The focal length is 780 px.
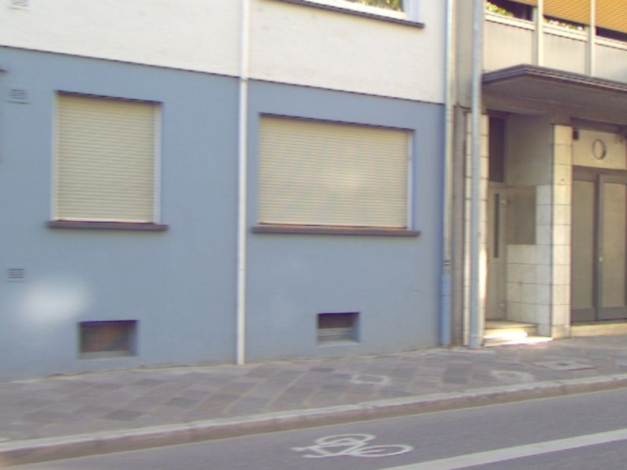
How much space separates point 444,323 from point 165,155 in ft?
15.4

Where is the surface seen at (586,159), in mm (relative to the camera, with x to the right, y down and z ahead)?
(4485, -1197, 13163)

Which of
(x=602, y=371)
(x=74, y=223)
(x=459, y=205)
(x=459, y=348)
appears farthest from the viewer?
(x=459, y=205)

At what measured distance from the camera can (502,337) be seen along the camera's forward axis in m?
11.9

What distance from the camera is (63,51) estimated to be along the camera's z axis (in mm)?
8323

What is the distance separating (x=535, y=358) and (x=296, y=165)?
389 cm

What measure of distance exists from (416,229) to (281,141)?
7.51 ft

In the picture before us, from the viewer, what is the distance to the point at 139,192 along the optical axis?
8.83 m

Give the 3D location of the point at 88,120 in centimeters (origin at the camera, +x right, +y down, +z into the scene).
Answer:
(-250, -123, 853)

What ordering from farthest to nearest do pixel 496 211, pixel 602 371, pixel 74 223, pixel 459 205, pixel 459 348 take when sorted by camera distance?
pixel 496 211 > pixel 459 205 > pixel 459 348 > pixel 602 371 > pixel 74 223

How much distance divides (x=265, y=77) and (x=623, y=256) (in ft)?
24.5

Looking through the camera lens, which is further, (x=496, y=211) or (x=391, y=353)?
(x=496, y=211)

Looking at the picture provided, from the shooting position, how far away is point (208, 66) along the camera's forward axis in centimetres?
919

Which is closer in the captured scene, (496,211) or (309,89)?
(309,89)

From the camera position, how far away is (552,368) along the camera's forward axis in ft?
31.4

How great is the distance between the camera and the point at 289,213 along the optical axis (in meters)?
9.94

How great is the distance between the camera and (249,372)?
346 inches

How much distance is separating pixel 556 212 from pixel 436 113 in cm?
284

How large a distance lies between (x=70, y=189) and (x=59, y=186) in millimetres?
125

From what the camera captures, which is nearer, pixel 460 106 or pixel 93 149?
pixel 93 149

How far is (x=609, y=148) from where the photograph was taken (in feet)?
44.2

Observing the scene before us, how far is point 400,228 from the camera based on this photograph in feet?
35.2

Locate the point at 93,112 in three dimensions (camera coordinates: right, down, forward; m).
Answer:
(-2.44, -1.31, 8.56)
